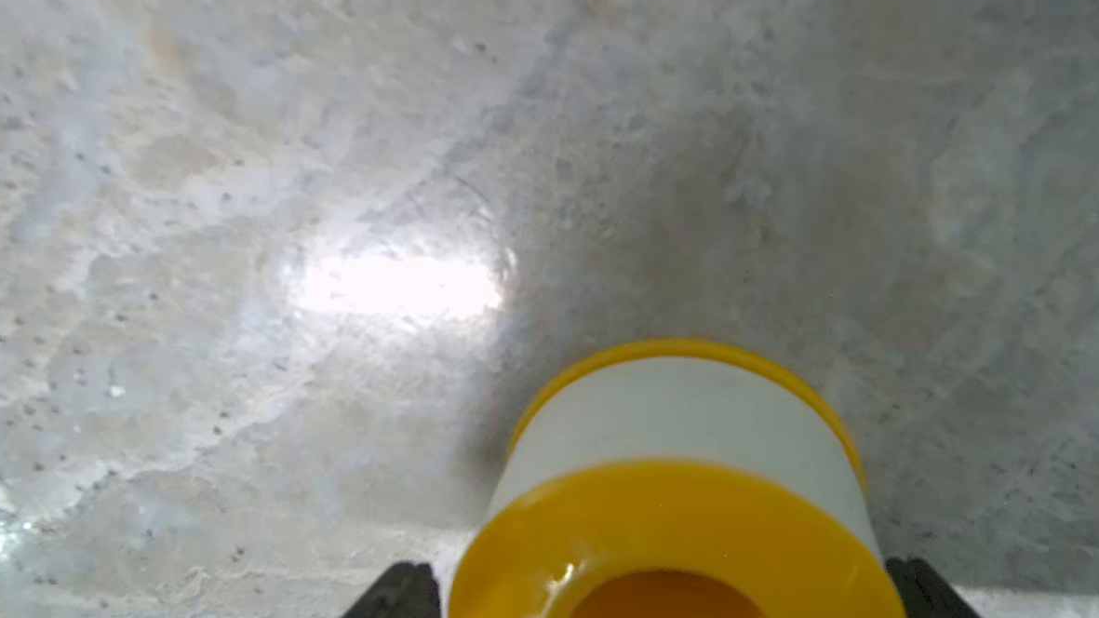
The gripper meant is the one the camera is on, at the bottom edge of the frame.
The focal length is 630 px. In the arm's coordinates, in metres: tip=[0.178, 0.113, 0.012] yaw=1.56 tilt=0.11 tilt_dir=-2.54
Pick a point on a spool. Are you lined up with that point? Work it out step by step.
Spool: pixel (716, 503)
Spot straight below the gripper: (648, 598)
Gap right in the picture ≈ 0.008 m
Gap up in the picture ≈ 0.032 m
Picture right, in the arm's axes = (cos(yaw), sin(yaw)) = (cos(1.56), sin(1.56)) = (0.011, 1.000)
Picture up, in the arm's axes = (-sin(yaw), cos(yaw)) = (-1.000, 0.011)
Move = gap right × picture right + gap up × picture up = 0.008 × (0.011, 1.000) + 0.032 × (-1.000, 0.011) = (-0.032, 0.008) m
New position = tip + move = (0.178, 0.113) + (-0.032, 0.008) = (0.146, 0.121) m
Length of the move = √((-0.032)² + 0.008²) = 0.033 m
Lined up (within 0.02 m)? 0.033 ≥ 0.02, so no
